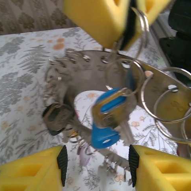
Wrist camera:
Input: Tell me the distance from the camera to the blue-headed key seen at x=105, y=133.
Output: 101 mm.
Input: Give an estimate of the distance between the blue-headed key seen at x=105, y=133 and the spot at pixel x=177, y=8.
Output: 330 mm.
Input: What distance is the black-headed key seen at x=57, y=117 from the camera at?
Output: 131 mm.
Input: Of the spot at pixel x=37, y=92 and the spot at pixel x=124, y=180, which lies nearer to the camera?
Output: The spot at pixel x=124, y=180.
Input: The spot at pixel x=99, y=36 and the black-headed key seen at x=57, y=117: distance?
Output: 84 mm.
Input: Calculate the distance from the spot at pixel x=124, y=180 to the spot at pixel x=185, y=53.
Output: 311 mm.
